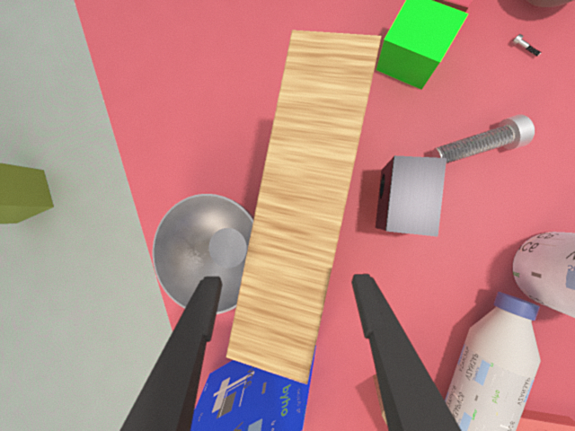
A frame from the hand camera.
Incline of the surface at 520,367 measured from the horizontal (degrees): 3
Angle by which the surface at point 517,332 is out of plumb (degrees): 63
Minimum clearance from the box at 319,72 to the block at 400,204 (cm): 3
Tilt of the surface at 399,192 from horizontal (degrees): 0
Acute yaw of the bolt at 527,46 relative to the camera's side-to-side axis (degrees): 42
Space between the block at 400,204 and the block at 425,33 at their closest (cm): 9
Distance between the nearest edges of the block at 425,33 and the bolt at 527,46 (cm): 6
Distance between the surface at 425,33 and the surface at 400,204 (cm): 16
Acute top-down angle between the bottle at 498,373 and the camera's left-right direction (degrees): 73
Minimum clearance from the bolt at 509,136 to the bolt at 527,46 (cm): 7
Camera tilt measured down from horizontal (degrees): 79
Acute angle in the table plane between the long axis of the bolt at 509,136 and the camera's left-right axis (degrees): 17
